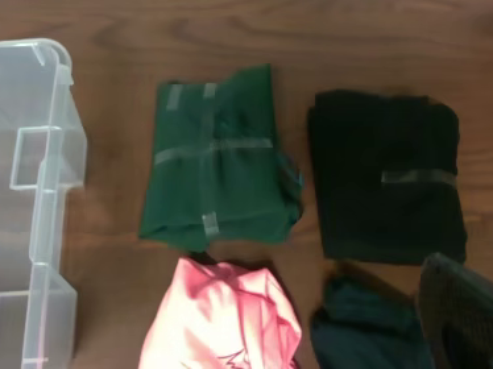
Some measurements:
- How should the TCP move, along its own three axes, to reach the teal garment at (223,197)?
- 1.4 cm to the right, 15.0 cm down and 26.4 cm forward
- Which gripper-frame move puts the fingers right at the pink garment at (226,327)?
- 1.5 cm to the right, 21.5 cm down and 17.4 cm forward
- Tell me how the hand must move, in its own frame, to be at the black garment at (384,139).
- 17.5 cm to the right, 11.3 cm down and 31.1 cm forward
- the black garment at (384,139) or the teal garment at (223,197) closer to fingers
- the teal garment
